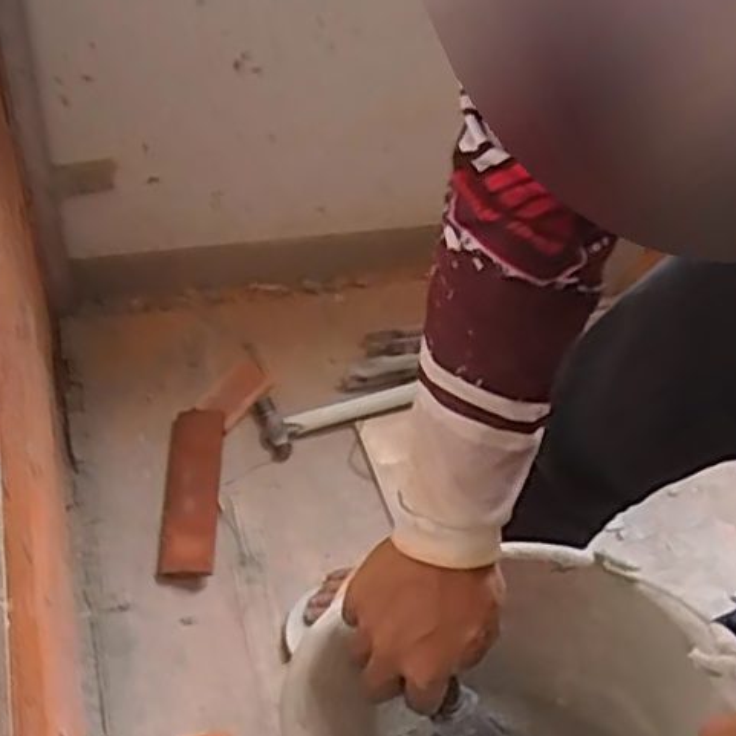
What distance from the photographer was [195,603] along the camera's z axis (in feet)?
3.451

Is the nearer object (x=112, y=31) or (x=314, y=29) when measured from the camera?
(x=112, y=31)

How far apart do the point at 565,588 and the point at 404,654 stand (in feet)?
0.417

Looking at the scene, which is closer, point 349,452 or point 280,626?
point 280,626

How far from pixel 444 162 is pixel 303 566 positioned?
0.590m

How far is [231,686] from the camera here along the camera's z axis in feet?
3.315

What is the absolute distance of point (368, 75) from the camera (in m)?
1.105

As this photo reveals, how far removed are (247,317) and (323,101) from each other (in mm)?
327

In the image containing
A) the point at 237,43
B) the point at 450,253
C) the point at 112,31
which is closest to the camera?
the point at 450,253

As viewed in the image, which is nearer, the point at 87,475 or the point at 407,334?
the point at 87,475

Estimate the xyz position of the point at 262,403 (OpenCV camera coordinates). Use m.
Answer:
(-0.151, 0.051, 1.226)

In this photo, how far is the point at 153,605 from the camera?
1.045m

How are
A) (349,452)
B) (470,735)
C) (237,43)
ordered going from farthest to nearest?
1. (349,452)
2. (237,43)
3. (470,735)

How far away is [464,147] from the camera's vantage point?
46.1 cm

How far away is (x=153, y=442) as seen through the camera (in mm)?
1159

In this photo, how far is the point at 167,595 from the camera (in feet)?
3.457

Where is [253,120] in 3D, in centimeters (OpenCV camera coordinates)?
(-14.2, -29.4, 107.0)

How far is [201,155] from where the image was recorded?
1102mm

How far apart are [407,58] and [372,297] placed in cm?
34.4

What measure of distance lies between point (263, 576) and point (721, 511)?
63.2cm

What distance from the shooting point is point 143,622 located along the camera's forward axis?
102.2 cm

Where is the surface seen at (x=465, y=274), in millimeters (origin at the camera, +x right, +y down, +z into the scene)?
(48, -47, 473)

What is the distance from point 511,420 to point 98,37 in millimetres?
609
